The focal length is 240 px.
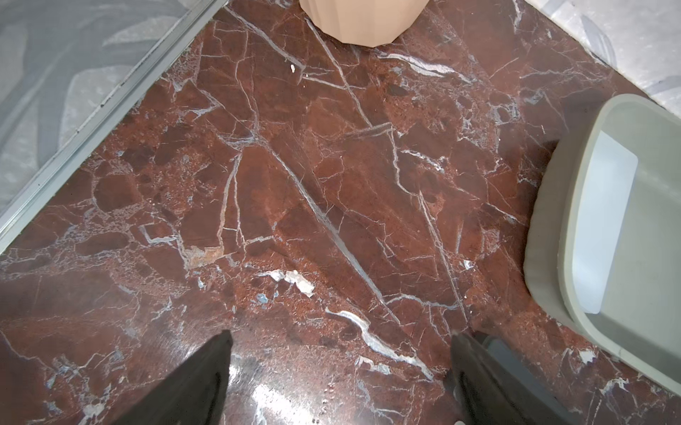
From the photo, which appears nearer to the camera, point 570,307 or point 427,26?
point 570,307

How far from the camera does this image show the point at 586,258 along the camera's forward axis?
257 mm

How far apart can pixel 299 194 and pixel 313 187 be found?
0.050ft

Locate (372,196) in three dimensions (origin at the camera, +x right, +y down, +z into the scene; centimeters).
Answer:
(3.6, -1.5, 25.6)

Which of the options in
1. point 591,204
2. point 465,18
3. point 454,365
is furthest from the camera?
point 465,18

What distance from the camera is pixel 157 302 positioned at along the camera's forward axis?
208 millimetres

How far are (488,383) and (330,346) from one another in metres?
0.180

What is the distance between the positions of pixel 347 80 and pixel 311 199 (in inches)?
5.39

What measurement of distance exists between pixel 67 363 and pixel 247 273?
0.149m

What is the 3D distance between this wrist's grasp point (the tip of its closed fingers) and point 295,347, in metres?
0.149

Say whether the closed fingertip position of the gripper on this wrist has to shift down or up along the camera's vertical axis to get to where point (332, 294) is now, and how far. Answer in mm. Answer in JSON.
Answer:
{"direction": "down", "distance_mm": 26}

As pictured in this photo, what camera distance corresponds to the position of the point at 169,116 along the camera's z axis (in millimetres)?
233

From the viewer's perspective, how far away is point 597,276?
256 mm

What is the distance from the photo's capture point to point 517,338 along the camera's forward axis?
0.854 ft

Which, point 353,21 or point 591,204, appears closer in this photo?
point 353,21

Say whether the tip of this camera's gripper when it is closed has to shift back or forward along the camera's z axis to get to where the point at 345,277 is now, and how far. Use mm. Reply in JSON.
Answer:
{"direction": "forward", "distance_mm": 143}

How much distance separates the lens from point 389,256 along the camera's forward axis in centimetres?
25.0

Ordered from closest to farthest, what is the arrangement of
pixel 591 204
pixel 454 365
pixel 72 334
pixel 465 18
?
pixel 454 365 → pixel 72 334 → pixel 591 204 → pixel 465 18

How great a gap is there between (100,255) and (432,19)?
0.433 meters

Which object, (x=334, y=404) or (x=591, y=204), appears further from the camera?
(x=591, y=204)

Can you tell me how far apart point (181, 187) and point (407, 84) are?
0.267m

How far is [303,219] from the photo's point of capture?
0.240 meters

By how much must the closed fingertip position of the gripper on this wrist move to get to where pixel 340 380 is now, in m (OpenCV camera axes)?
(0.001, 0.098, 0.129)

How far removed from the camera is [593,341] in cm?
21.0

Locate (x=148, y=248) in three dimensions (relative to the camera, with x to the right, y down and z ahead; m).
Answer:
(-0.170, 0.031, 0.213)

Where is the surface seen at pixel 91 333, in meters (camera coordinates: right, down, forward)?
(-0.205, 0.095, 0.197)

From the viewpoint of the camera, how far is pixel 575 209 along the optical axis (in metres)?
0.221
